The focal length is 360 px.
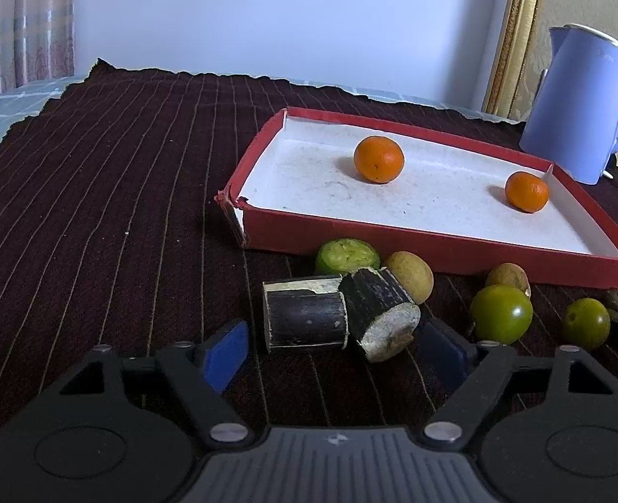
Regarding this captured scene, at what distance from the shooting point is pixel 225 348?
4.62 inches

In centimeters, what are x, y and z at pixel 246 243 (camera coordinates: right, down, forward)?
(-3.6, -0.4, 20.9)

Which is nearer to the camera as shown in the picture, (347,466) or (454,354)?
(347,466)

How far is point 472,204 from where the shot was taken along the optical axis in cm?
29.8

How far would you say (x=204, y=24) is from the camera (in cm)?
79.4

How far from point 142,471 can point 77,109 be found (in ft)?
1.673

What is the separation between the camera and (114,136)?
13.15 inches

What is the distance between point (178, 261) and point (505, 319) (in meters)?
0.179

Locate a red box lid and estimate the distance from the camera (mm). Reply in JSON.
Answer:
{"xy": [439, 246], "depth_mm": 199}

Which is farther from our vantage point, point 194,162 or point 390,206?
point 194,162

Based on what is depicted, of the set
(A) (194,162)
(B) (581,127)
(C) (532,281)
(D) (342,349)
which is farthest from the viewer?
(B) (581,127)

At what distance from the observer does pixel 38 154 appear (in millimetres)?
290

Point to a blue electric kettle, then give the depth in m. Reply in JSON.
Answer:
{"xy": [584, 107], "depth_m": 0.380}

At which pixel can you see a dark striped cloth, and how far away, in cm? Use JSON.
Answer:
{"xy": [96, 205], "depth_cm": 23.3}

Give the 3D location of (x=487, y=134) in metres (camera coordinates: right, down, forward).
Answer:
(0.280, -0.184, 0.507)

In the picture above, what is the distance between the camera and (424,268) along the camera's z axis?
18.8cm

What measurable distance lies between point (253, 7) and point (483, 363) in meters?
0.945

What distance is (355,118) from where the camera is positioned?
34.4cm

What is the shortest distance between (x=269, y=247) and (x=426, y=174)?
7.87 inches

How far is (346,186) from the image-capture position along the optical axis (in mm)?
295
